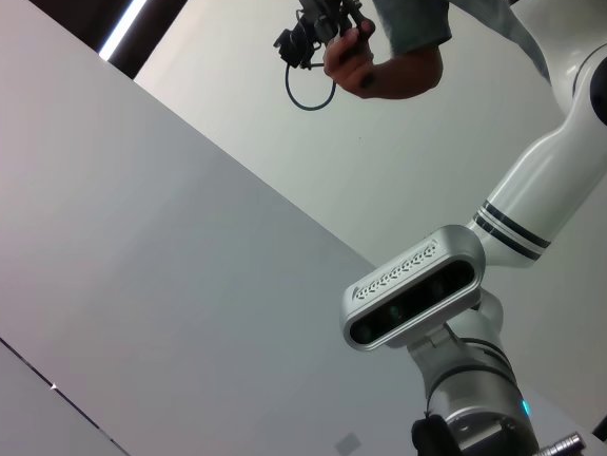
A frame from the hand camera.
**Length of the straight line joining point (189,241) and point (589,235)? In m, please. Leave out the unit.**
2.28

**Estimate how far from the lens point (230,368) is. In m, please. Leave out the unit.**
0.88

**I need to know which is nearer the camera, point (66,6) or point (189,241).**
point (189,241)

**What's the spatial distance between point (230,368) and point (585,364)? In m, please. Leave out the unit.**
2.28

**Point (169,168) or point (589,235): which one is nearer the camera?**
point (169,168)

